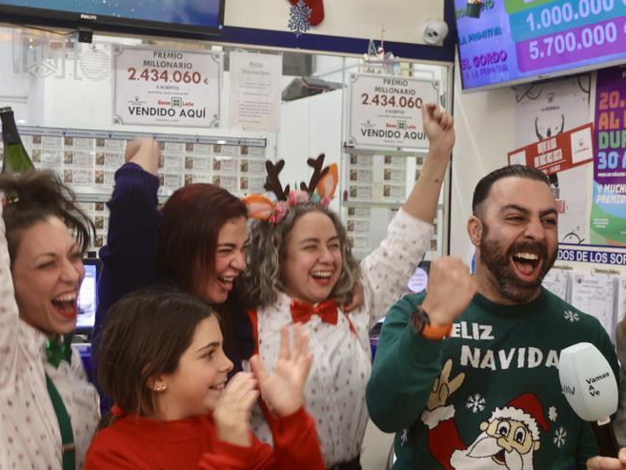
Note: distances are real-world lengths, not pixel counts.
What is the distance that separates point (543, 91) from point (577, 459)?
2.47 m

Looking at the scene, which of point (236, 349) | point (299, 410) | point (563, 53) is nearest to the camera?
point (299, 410)

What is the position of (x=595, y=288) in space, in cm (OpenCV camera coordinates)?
(124, 23, 385)

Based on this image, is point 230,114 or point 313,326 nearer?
point 313,326

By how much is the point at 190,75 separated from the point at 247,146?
46cm

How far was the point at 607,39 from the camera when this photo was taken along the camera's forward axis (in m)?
3.57

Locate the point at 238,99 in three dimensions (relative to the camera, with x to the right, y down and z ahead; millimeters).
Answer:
(-380, -690, 4423)

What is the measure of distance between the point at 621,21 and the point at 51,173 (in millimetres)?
2458

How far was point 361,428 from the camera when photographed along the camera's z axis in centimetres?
244

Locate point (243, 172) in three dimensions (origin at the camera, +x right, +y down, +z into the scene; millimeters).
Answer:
(-360, -325, 4486)

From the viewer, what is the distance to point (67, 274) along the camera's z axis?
72.6 inches

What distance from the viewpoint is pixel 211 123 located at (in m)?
4.39

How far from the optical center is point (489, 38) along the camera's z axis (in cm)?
424

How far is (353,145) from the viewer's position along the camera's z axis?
15.2ft

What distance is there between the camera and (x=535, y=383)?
1988 millimetres

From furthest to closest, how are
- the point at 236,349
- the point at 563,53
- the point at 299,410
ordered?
the point at 563,53 → the point at 236,349 → the point at 299,410

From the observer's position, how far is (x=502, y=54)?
418 cm

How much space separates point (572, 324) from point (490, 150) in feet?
8.62

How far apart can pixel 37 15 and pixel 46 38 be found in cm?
16

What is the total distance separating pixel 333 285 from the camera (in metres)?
2.54

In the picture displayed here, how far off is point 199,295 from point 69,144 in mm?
2128

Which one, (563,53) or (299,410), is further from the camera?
(563,53)

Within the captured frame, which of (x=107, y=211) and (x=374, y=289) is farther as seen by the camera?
(x=107, y=211)
